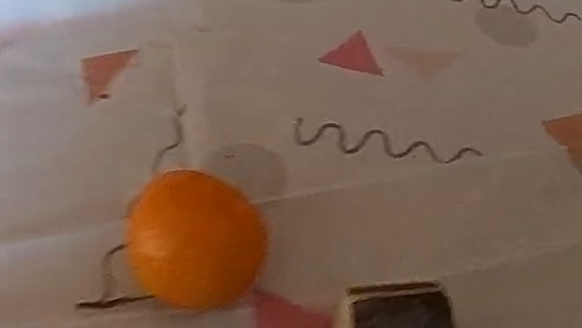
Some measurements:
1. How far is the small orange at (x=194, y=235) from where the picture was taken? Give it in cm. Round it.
16
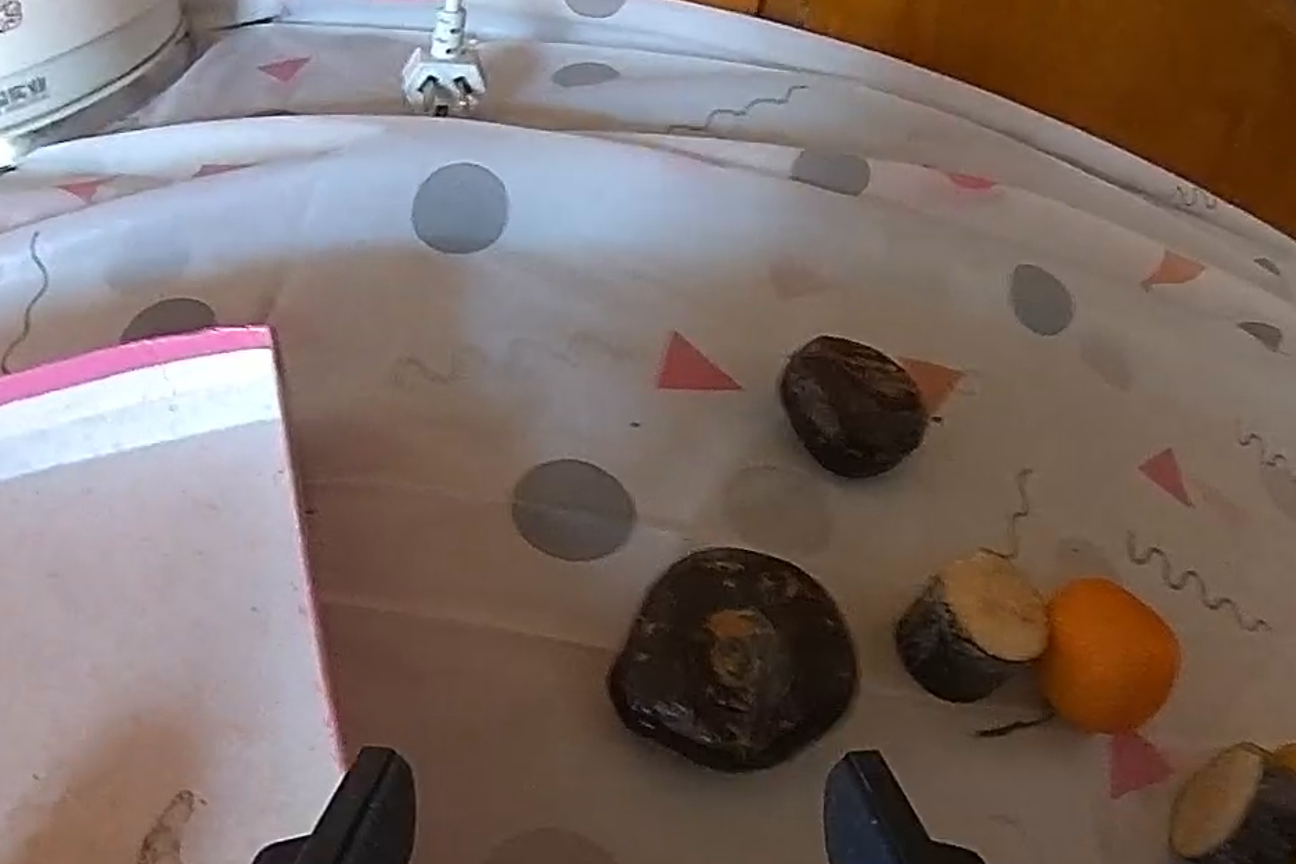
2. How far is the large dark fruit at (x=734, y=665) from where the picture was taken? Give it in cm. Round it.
16
